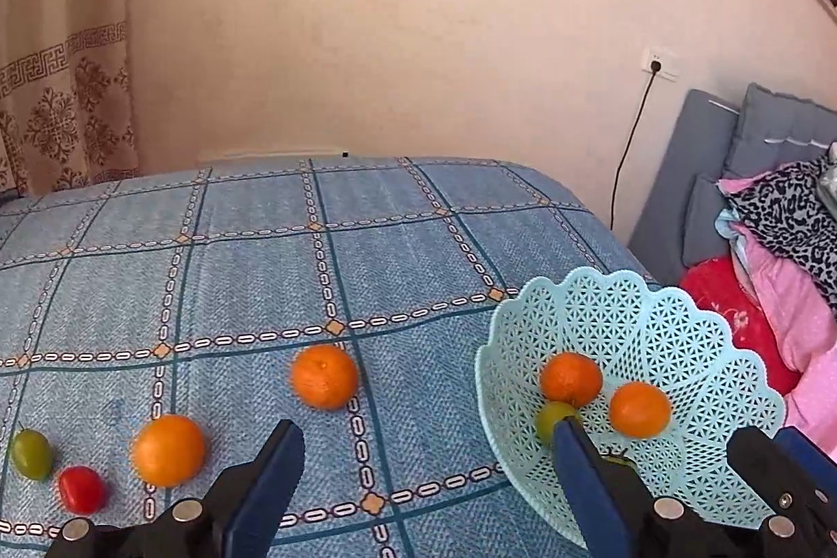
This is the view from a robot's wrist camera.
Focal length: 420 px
Suppose a calibration error shifted a marker from the green tomato at column 544, row 416 to the oval orange fruit at column 323, row 373. In which direction is the shift, left or right?
Answer: left
Once the image is turned upside down by a half-turn rotation, is the green tomato at column 544, row 416 on the left or right of the oval orange fruit at column 323, row 373?
Answer: left
